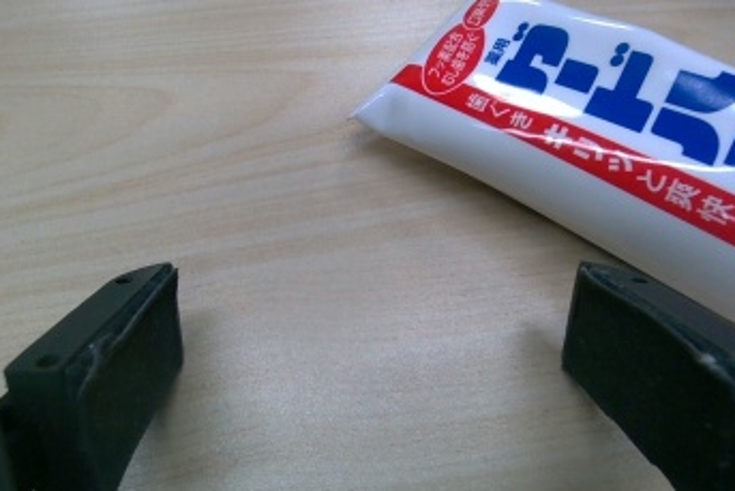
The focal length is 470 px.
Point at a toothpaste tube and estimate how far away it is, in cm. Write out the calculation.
Location: (596, 121)
Opposite edges: (569, 226), (668, 40)
Size in pixels = √((668 - 569)² + (226 - 40)²) = 211 px
Physical size ≈ 4.3 cm
Distance = focal length · physical size / size in pixels = 470 · 4.3 / 211 = 9.6 cm
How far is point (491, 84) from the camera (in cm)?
10.9
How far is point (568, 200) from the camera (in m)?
0.100
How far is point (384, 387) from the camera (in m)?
0.100
